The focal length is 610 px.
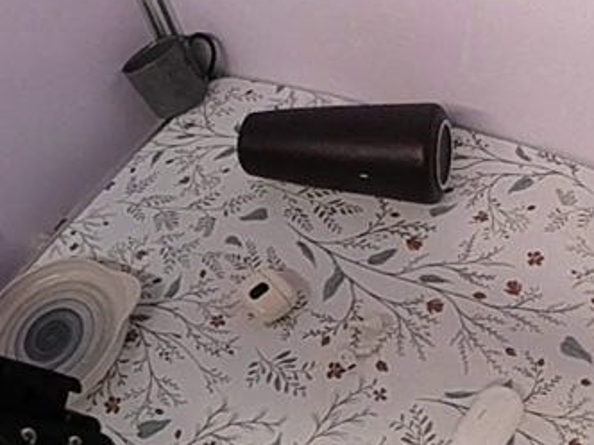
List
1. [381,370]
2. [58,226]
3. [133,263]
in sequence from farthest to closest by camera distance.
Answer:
[58,226] → [133,263] → [381,370]

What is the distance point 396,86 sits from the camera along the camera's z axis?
0.69 m

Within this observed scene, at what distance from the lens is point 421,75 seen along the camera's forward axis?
0.66m

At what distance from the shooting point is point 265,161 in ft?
2.08

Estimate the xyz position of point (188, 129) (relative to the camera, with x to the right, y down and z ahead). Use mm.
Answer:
(-139, -122, 781)

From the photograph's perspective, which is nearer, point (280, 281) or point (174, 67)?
point (280, 281)

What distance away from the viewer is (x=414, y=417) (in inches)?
18.23

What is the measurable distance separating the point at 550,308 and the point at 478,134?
9.13 inches

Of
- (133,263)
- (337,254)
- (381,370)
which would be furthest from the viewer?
(133,263)

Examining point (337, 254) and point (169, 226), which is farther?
point (169, 226)

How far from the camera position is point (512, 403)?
1.417 feet

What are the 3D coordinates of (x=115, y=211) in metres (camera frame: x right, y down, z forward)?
(-0.216, -0.014, 0.705)

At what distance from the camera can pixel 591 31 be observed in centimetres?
49.6

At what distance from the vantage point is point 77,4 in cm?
70.7

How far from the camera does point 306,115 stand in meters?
0.62

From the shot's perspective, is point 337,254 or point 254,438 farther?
point 337,254

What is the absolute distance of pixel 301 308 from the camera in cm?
55.6

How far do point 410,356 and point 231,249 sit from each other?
22.2cm

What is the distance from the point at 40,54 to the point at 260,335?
442 millimetres

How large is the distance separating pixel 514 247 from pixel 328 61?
320 mm

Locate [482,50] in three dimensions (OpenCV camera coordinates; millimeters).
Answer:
(190, -173, 586)

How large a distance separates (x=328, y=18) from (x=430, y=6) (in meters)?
0.13

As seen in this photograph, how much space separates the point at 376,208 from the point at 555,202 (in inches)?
7.22
